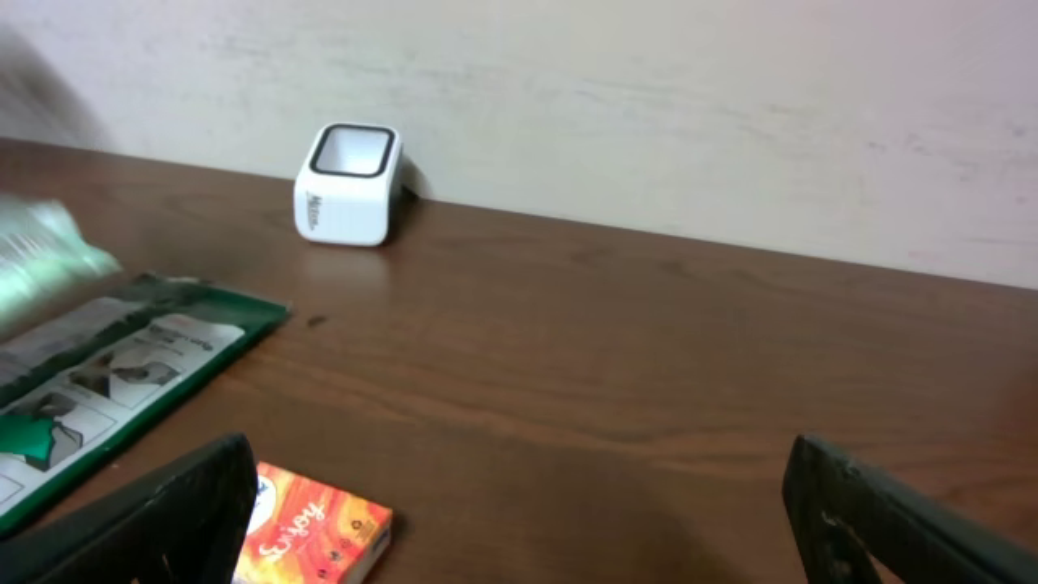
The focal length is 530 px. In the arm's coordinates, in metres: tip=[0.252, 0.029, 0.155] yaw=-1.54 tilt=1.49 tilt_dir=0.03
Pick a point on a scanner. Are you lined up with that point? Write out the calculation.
Scanner: at (347, 184)
Spot straight below the gripper: below the image
Offset right in the image ≈ -0.152 m
Offset up in the image ≈ 0.400 m
Image right, in the arm's axes = (cos(yaw), sin(yaw)) = (cos(-1.54), sin(-1.54)) = (0.031, -1.000)
Image up, in the arm's axes = (-sin(yaw), cos(yaw)) = (1.000, 0.031)
Move = offset right × image right + offset up × image up = -0.152 × (0.031, -1.000) + 0.400 × (1.000, 0.031) = (0.395, 0.164) m
Target = tip + move = (0.252, 0.029) + (0.395, 0.164) = (0.647, 0.193) m
Distance to move = √(0.395² + 0.164²) = 0.428 m
Lined up (within 0.02 m)? 0.428 ≥ 0.02, so no
